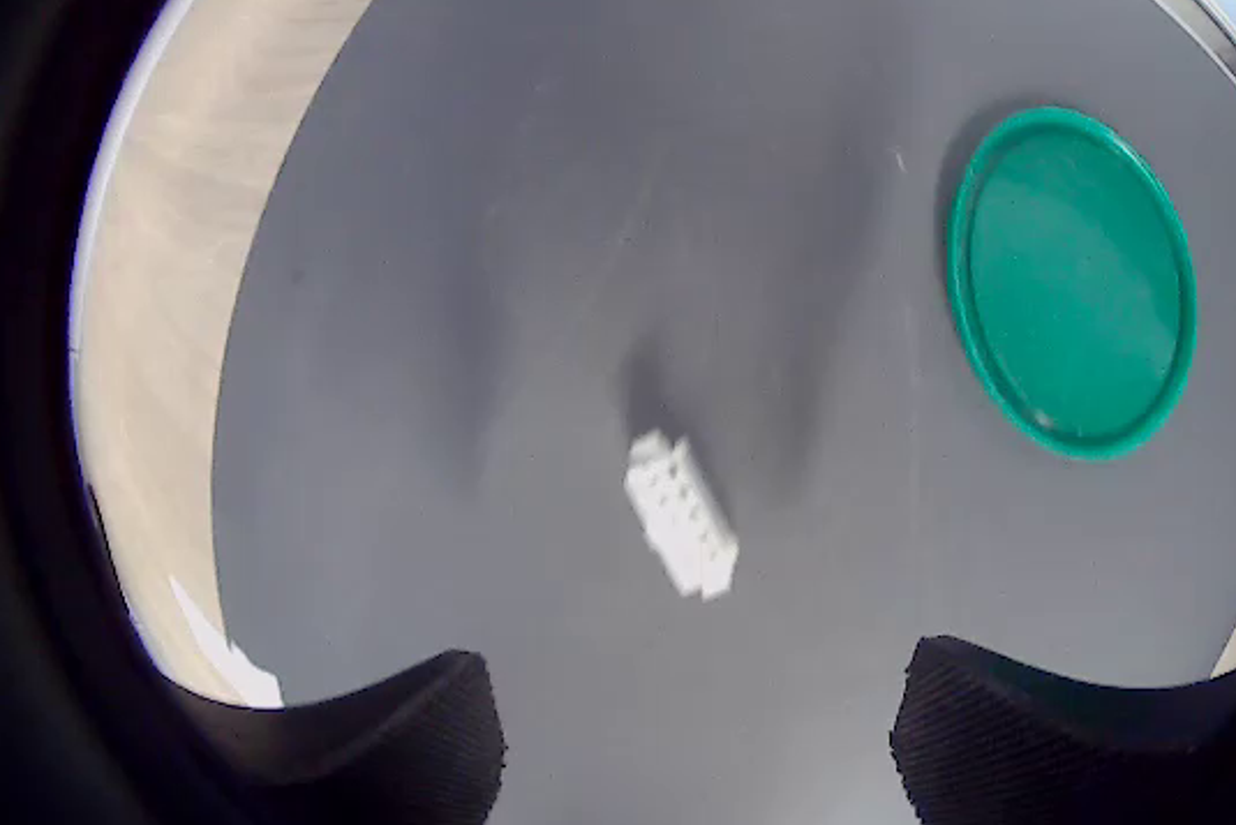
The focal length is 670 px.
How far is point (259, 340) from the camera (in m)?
0.130
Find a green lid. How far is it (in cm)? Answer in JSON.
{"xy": [1068, 250], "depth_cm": 13.4}
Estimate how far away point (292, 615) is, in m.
0.121
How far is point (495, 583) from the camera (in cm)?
12.5
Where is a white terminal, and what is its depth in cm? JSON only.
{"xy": [694, 539], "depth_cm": 11.1}
